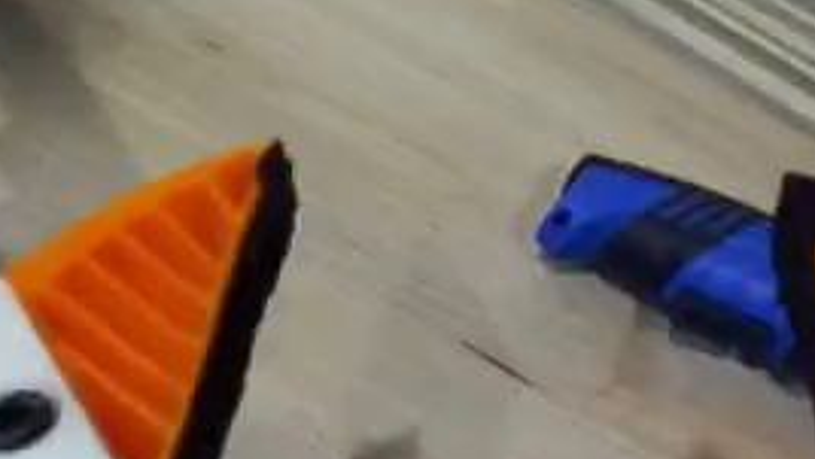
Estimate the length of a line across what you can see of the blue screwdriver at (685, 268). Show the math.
Actual span ~ 4.7 cm
Endpoints: (664, 314), (720, 193)
Apparent span = sqrt((720 - 664)**2 + (314 - 193)**2) = 133 px
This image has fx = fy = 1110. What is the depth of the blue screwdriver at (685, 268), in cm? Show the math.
Depth = focal length * actual span / apparent span = 1110 * 4.7 / 133 = 39.2 cm
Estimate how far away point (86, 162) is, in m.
0.419
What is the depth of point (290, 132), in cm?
43.3
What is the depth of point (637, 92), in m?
0.457
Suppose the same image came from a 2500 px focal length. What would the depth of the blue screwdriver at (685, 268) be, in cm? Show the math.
Depth = focal length * actual span / apparent span = 2500 * 4.7 / 133 = 88.3 cm
